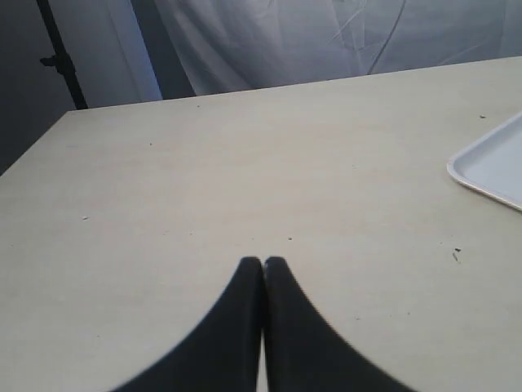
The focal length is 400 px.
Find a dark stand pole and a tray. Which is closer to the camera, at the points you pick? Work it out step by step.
Dark stand pole: at (62, 61), depth ≈ 78.7 cm
Tray: at (488, 167), depth ≈ 41.2 cm
Compare the depths: 41.2 < 78.7
Closer: tray
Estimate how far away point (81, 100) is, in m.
0.83
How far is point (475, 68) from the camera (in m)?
0.62
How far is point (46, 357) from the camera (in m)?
0.31
